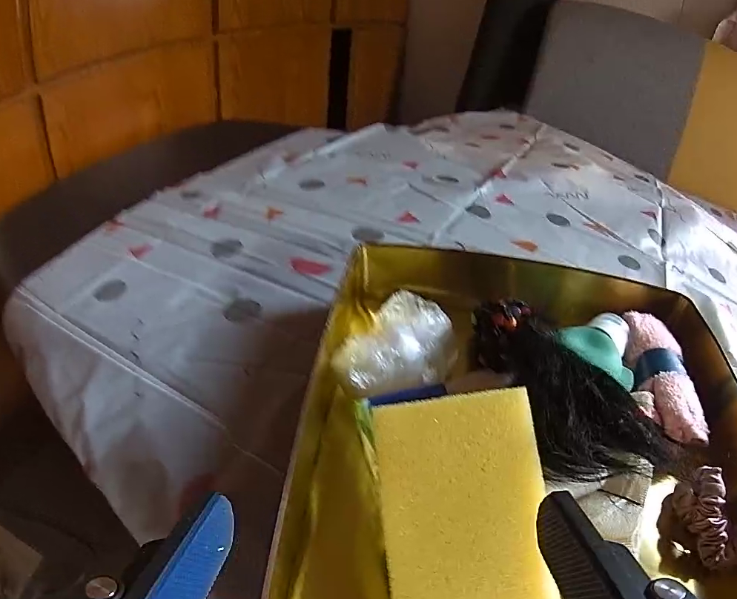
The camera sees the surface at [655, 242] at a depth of 0.497 metres.
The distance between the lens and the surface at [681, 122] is 0.788 metres.
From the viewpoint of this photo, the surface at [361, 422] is 0.236 metres away.
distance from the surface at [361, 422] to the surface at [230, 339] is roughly 0.132 metres
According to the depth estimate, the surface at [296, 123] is 1.128 metres from the camera.
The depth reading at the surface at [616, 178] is 0.652 metres.
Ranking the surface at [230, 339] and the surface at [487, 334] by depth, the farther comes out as the surface at [230, 339].
